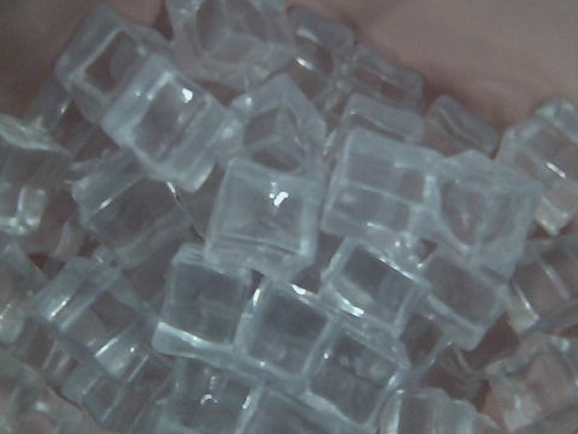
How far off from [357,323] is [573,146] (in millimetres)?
68

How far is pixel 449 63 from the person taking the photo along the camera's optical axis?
0.15m

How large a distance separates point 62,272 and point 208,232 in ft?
0.12

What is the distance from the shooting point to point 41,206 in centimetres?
13.5

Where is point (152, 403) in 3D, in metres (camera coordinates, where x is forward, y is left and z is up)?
(0.144, 0.035, -0.047)

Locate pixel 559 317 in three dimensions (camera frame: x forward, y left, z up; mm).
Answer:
(154, -72, -27)

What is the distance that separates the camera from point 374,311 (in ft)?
0.46

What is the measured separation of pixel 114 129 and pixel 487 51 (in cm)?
9.3

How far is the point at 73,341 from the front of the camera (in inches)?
5.44

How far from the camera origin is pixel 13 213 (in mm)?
132

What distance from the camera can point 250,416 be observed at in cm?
14.2

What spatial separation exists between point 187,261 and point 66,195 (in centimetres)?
3.4

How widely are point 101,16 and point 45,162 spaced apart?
3.6cm

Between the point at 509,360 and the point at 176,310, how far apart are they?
0.09 metres

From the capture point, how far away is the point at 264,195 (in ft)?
0.45

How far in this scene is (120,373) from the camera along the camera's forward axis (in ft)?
0.47

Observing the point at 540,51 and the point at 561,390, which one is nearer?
the point at 540,51

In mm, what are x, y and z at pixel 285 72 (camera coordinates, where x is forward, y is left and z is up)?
(143, 1, 37)

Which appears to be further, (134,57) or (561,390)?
(561,390)

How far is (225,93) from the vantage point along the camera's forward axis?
0.14 meters
